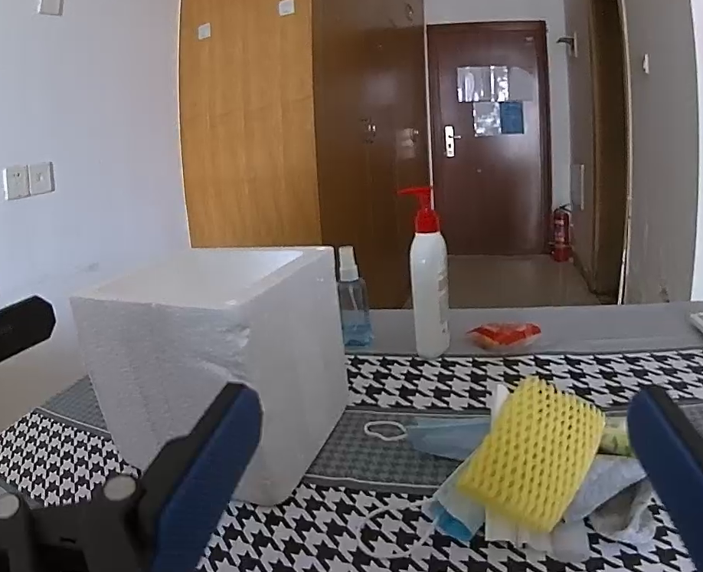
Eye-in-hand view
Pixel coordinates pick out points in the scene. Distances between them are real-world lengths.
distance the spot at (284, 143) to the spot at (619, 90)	2.0 meters.
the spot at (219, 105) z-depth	1.6 meters.
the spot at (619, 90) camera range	2.2 meters.
